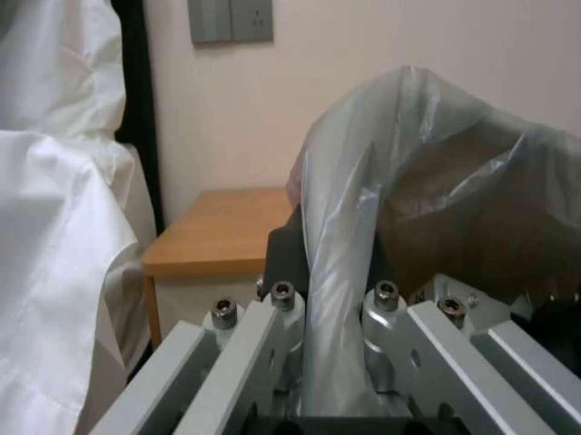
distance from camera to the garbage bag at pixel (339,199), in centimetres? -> 10.9 cm
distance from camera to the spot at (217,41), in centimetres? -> 60.4 cm
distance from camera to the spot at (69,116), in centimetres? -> 42.5 cm
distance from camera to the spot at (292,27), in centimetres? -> 60.7 cm
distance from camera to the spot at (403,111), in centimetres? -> 11.2 cm
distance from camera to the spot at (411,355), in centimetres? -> 8.4 cm
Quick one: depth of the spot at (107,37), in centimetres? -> 47.7 cm
